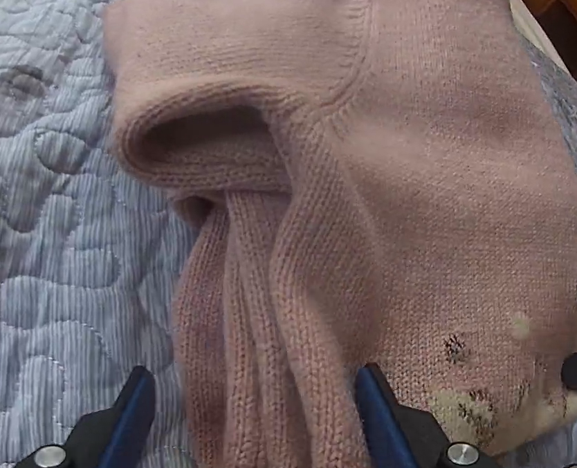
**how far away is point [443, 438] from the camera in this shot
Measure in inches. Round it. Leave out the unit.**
3

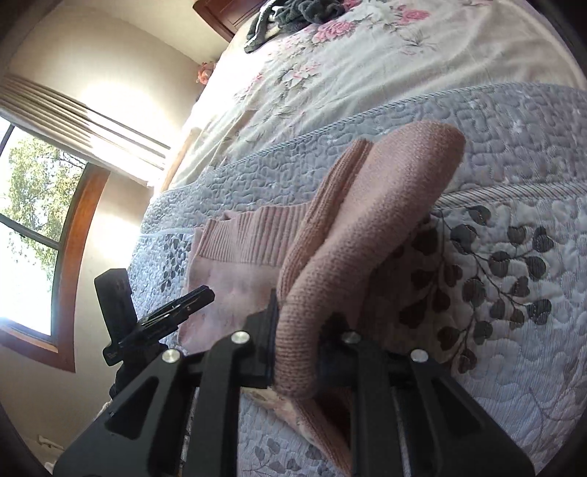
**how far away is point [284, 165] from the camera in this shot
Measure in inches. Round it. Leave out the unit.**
15

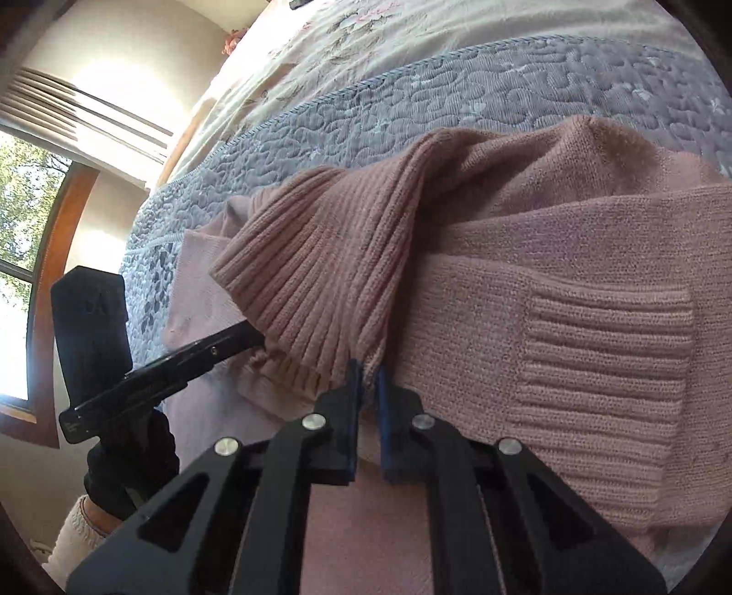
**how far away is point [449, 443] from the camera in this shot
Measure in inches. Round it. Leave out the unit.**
3

